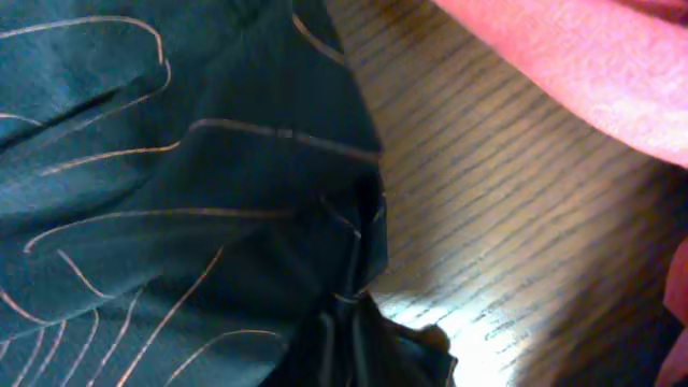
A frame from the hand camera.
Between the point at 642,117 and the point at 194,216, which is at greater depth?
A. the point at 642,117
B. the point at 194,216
B. the point at 194,216
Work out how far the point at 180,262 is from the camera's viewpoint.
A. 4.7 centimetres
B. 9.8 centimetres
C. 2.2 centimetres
B. 9.8 centimetres
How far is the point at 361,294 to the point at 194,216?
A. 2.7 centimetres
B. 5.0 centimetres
B. 5.0 centimetres
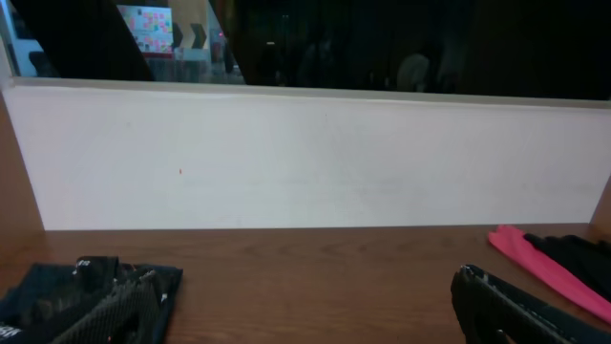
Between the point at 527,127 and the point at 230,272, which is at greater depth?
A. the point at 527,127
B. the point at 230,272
A. the point at 527,127
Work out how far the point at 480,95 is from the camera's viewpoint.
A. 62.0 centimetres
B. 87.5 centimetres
B. 87.5 centimetres
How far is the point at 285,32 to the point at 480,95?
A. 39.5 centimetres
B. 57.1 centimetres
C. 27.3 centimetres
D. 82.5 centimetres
B. 57.1 centimetres
